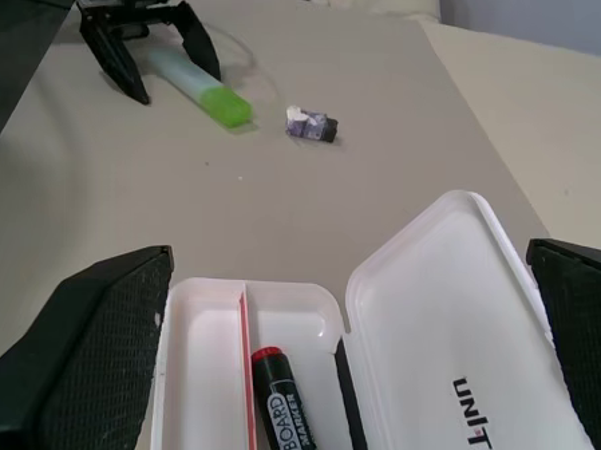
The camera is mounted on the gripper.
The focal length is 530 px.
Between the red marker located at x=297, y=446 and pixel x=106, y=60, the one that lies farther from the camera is pixel x=106, y=60.
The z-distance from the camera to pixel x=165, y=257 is 0.100 metres.
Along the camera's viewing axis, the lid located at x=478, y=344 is 0.189 metres out.
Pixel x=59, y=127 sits 0.335 metres from the camera.
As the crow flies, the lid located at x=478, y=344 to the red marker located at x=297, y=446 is 0.079 metres.
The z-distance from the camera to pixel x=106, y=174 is 0.313 metres.
